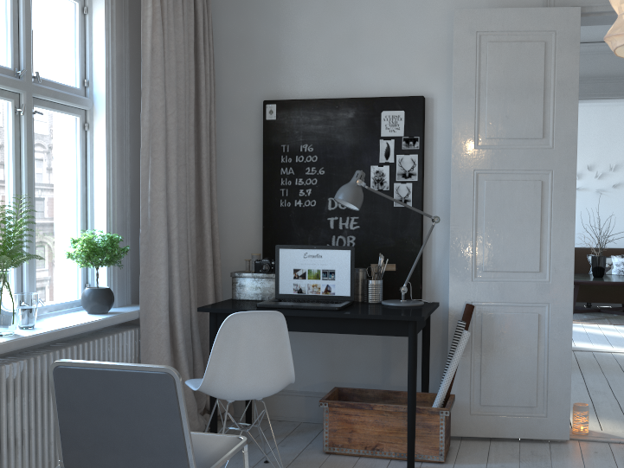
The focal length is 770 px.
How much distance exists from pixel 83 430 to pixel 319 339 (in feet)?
7.75

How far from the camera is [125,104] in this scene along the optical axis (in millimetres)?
4042

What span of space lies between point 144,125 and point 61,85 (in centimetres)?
42

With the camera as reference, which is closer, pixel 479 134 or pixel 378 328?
pixel 378 328

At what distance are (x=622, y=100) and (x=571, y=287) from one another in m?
3.57

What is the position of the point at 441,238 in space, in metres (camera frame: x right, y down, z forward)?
(0.74, 0.03, 4.35)

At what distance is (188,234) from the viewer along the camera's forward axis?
4.22 metres

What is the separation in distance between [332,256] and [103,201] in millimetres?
1217

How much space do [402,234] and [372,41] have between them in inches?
44.2

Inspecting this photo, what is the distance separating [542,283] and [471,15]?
149cm

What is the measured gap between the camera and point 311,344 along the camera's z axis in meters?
4.57

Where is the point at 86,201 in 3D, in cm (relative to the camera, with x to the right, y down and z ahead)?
(-114, -16, 391)

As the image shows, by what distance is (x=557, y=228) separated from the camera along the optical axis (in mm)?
4093

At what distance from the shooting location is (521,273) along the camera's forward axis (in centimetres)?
413

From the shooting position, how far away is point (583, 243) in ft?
35.3

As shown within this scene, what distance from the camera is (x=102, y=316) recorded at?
11.9ft

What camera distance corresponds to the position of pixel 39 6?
3.58 m

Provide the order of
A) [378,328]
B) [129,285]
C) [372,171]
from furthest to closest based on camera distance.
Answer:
[372,171], [129,285], [378,328]

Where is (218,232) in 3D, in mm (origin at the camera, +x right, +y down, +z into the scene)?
(-552, -9, 4561)

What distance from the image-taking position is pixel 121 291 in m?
4.02

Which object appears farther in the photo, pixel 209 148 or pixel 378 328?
pixel 209 148

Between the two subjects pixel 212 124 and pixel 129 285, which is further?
pixel 212 124

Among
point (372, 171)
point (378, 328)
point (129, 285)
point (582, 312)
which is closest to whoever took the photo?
point (378, 328)
